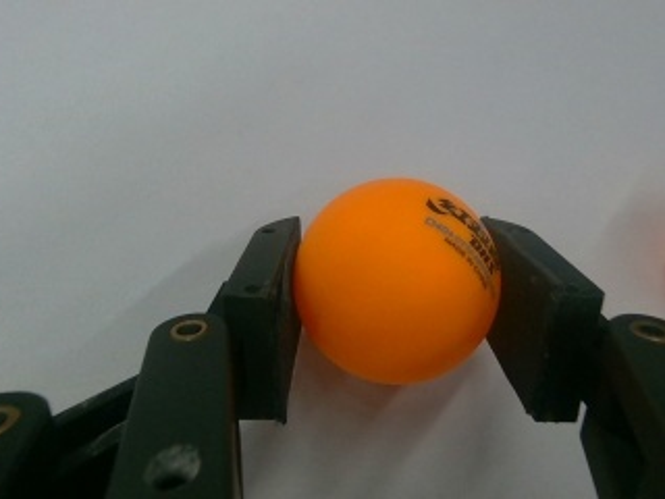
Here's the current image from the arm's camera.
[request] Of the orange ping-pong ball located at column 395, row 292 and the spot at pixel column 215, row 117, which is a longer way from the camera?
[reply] The spot at pixel column 215, row 117, it's more distant.
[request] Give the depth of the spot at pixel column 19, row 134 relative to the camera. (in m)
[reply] It's 0.130 m away.
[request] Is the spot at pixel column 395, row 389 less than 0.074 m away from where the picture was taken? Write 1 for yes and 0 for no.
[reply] 0
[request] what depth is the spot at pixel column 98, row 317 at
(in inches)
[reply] I'd say 4.3 in.
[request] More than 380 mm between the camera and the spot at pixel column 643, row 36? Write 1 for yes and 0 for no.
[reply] 0
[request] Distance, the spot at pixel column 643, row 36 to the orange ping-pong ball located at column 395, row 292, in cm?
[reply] Around 18.0 cm, point to point.
